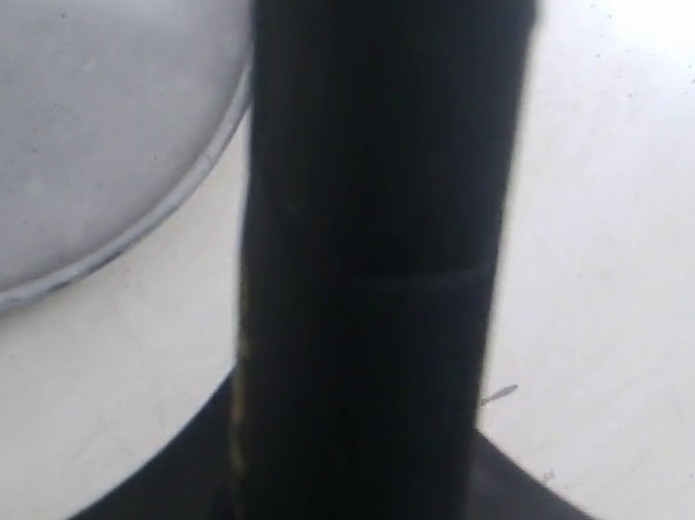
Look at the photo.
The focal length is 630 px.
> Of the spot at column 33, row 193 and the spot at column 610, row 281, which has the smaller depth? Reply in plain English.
The spot at column 33, row 193 is in front.
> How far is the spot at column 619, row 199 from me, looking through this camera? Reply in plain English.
That's 22.5 centimeters.
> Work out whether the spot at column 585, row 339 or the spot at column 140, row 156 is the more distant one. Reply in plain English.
The spot at column 585, row 339 is farther.
